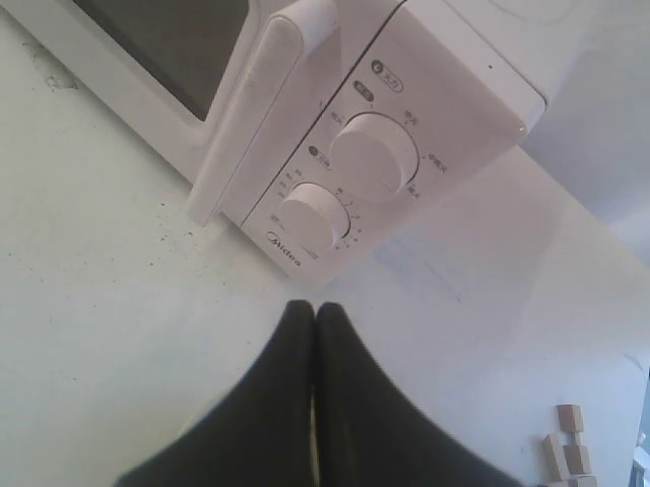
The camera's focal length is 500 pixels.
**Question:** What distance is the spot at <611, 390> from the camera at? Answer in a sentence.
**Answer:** In camera coordinates, the spot at <611, 390> has a depth of 55.9 centimetres.

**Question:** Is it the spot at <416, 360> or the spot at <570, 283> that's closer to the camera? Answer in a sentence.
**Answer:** Between the spot at <416, 360> and the spot at <570, 283>, the one more in the foreground is the spot at <416, 360>.

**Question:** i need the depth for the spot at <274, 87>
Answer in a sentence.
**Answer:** The camera is separated from the spot at <274, 87> by 24.0 centimetres.

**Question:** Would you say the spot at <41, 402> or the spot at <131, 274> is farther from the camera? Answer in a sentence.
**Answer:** Given the spot at <41, 402> and the spot at <131, 274>, the farther one from the lens is the spot at <131, 274>.

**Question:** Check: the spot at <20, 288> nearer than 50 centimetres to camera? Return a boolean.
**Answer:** True

